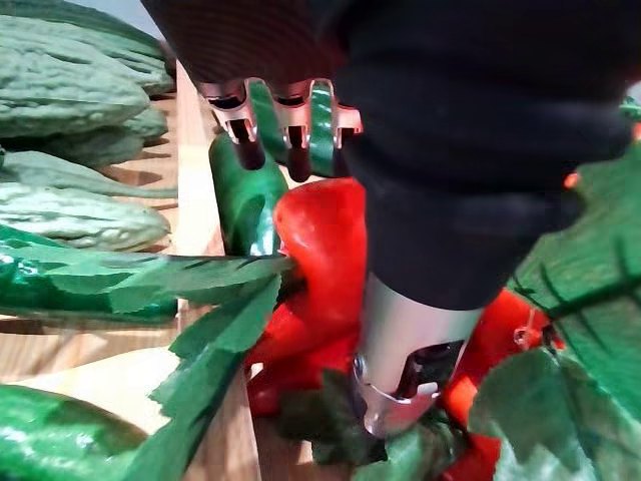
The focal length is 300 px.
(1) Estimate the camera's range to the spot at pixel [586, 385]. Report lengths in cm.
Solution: 8.0 cm
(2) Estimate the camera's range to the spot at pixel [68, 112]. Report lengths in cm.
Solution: 17.5 cm
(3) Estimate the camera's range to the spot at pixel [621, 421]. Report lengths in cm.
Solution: 7.5 cm
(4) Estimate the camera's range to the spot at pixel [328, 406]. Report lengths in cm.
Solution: 10.6 cm
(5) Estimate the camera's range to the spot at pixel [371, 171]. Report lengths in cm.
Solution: 5.9 cm
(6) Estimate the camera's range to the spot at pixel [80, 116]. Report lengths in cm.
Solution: 18.2 cm
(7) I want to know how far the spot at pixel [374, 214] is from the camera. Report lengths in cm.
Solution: 6.5 cm
